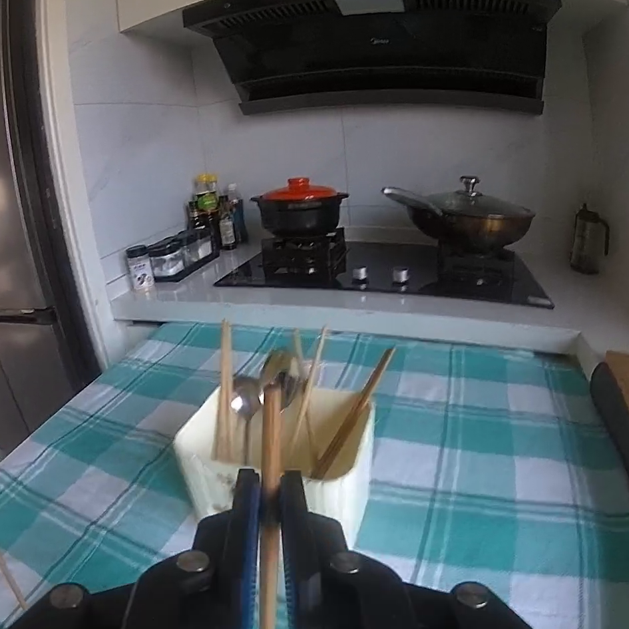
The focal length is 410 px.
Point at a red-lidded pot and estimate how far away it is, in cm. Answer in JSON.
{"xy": [299, 209], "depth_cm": 90.9}
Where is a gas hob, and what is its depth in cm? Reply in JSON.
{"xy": [381, 272], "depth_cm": 89.0}
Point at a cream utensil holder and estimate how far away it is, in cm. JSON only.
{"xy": [341, 445], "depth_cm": 36.6}
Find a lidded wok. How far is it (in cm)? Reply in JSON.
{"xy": [464, 215], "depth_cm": 71.8}
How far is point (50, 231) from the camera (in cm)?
80.9
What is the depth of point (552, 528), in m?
0.332
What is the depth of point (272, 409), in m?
0.139
